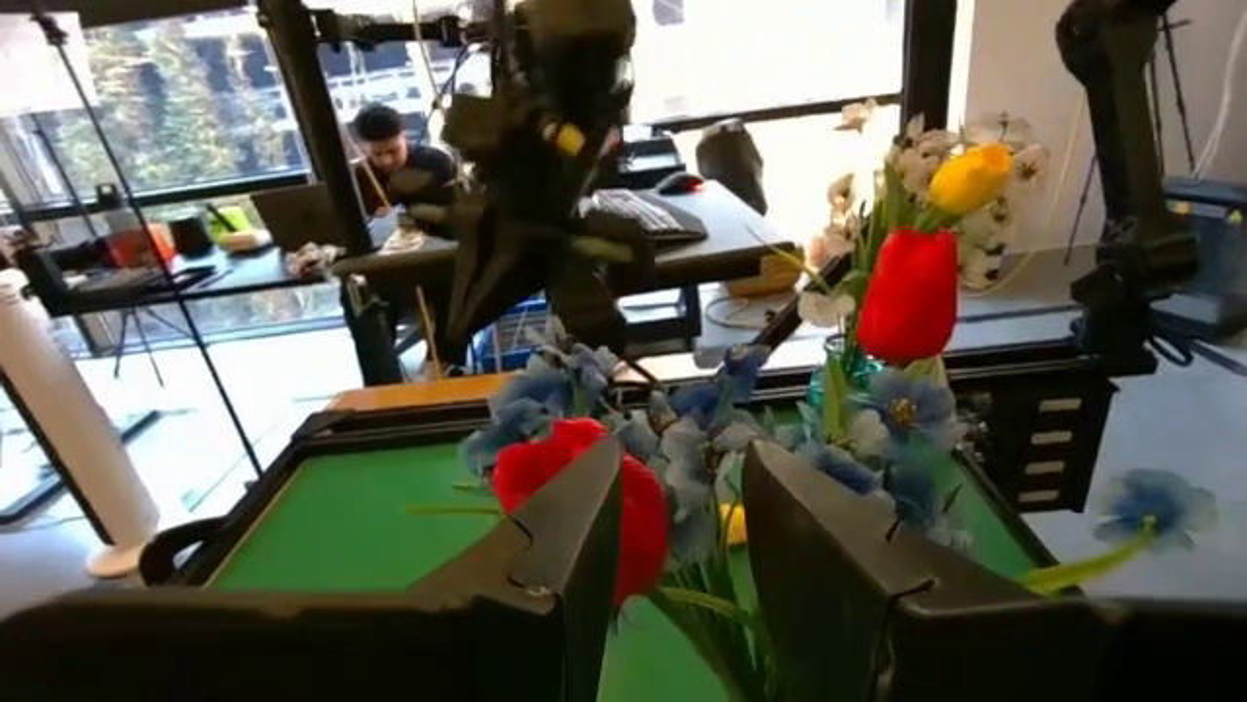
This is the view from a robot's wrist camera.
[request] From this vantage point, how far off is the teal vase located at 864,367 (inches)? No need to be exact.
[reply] Roughly 9 in.
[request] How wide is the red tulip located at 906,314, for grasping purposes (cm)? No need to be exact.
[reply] Roughly 3 cm.
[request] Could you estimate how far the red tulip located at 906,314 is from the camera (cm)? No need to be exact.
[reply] Roughly 22 cm.
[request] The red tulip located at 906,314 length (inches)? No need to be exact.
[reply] Roughly 2 in.
